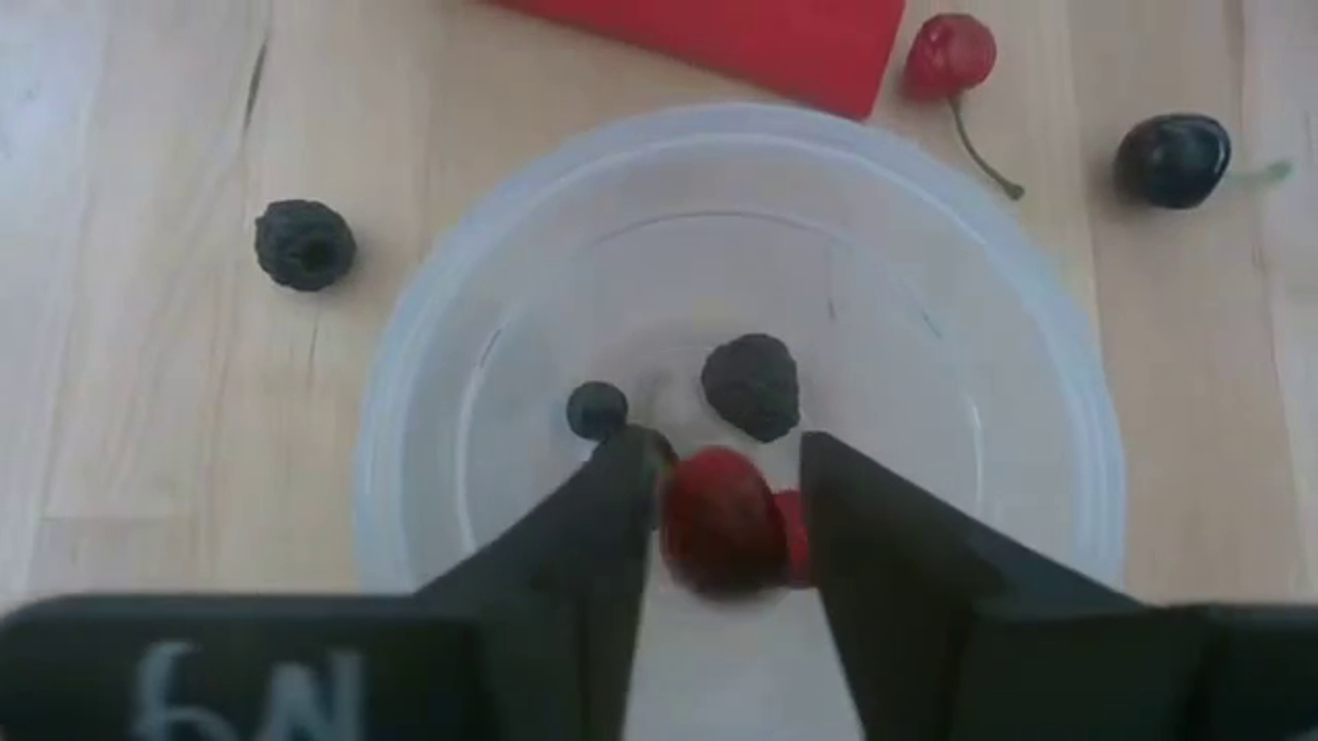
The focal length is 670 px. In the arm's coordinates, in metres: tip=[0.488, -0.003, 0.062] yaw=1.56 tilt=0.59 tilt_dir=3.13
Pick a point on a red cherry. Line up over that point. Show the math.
Red cherry: pixel (719, 521)
Where the gripper would land: (724, 487)
Error right in the image ≈ -0.001 m
Error up in the image ≈ -0.005 m
Image right, in the arm's axes = (cos(yaw), sin(yaw)) = (cos(1.56), sin(1.56)) = (0.011, 1.000)
Image up, in the arm's axes = (-sin(yaw), cos(yaw)) = (-1.000, 0.011)
Move = error right * image right + error up * image up = -0.001 * (0.011, 1.000) + (-0.005) * (-1.000, 0.011) = (0.005, -0.001) m
Goal = tip + move = (0.488, -0.003) + (0.005, -0.001) = (0.493, -0.004) m
Length of the move = sqrt(0.005^2 + (-0.001)^2) = 0.005 m
Lined up before the move (within 0.02 m)? 0.005 < 0.02, so yes
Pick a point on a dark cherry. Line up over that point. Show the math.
Dark cherry: pixel (1174, 159)
Where the gripper would land: (724, 487)
Error right in the image ≈ 0.125 m
Error up in the image ≈ 0.089 m
Image right, in the arm's axes = (cos(yaw), sin(yaw)) = (cos(1.56), sin(1.56)) = (0.011, 1.000)
Image up, in the arm's axes = (-sin(yaw), cos(yaw)) = (-1.000, 0.011)
Move = error right * image right + error up * image up = 0.125 * (0.011, 1.000) + 0.089 * (-1.000, 0.011) = (-0.088, 0.126) m
Goal = tip + move = (0.488, -0.003) + (-0.088, 0.126) = (0.400, 0.123) m
Length of the move = sqrt((-0.088)^2 + 0.126^2) = 0.154 m
Lined up before the move (within 0.02 m)? 0.154 >= 0.02, so no
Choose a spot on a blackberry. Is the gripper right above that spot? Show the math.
Blackberry: pixel (305, 243)
Where the gripper would land: (724, 487)
Error right in the image ≈ -0.100 m
Error up in the image ≈ 0.064 m
Image right, in the arm's axes = (cos(yaw), sin(yaw)) = (cos(1.56), sin(1.56)) = (0.011, 1.000)
Image up, in the arm's axes = (-sin(yaw), cos(yaw)) = (-1.000, 0.011)
Move = error right * image right + error up * image up = -0.100 * (0.011, 1.000) + 0.064 * (-1.000, 0.011) = (-0.065, -0.099) m
Goal = tip + move = (0.488, -0.003) + (-0.065, -0.099) = (0.423, -0.102) m
Length of the move = sqrt((-0.065)^2 + (-0.099)^2) = 0.118 m
Lined up (within 0.02 m)? 0.118 >= 0.02, so no
